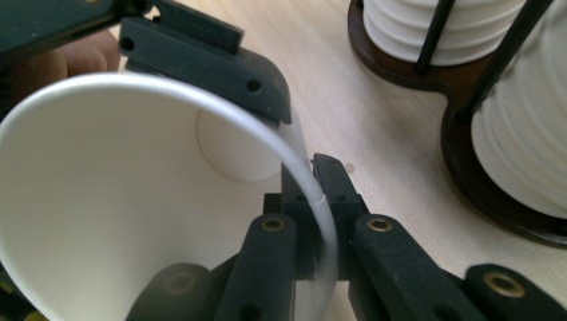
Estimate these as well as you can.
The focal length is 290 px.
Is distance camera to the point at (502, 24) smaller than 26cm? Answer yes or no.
Yes
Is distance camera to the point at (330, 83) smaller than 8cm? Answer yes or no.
No
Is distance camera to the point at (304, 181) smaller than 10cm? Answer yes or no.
Yes
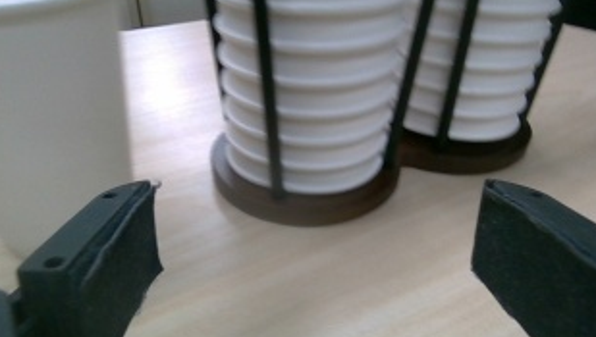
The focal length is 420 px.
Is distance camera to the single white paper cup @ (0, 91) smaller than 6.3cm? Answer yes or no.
No
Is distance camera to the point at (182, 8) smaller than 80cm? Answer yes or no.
No
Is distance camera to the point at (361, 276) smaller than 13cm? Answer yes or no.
No
